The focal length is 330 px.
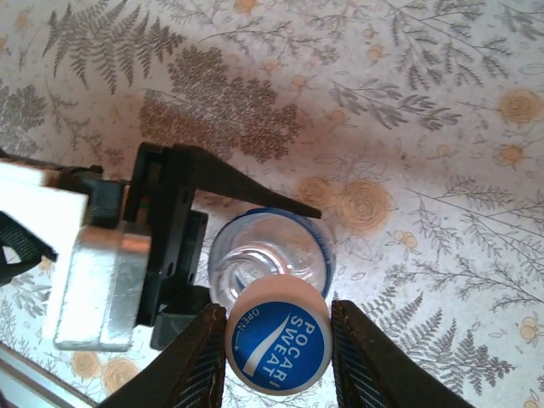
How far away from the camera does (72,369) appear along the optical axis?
1.020 ft

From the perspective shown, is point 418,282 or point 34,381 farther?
point 34,381

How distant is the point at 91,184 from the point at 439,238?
244 mm

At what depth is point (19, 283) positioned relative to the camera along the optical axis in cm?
32.9

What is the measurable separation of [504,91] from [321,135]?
0.146 metres

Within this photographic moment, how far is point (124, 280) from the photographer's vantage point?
0.109 meters

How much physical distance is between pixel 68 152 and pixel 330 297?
28.8 cm

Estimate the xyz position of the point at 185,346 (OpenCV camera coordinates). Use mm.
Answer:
(-17, 29, 66)

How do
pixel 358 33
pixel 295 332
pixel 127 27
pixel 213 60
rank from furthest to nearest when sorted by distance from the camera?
pixel 127 27 → pixel 213 60 → pixel 358 33 → pixel 295 332

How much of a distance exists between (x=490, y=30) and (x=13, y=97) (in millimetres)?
455

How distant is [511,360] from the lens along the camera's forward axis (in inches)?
9.60

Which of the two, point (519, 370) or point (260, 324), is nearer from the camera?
point (260, 324)

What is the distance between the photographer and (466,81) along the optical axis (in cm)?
26.5

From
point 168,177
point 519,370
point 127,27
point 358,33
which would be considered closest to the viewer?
point 168,177

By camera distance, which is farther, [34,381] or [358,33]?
[34,381]

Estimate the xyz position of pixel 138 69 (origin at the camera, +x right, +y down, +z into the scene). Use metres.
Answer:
(-0.129, -0.130, 0.322)

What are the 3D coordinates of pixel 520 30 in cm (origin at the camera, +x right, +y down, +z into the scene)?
(19.6, -13.6, 26.1)

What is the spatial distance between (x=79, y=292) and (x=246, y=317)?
57 mm

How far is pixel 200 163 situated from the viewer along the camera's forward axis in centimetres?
17.1

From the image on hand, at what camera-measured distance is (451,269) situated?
0.842 ft

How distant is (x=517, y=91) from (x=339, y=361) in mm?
276

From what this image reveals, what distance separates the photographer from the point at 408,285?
262 mm

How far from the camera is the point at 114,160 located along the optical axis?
1.048ft
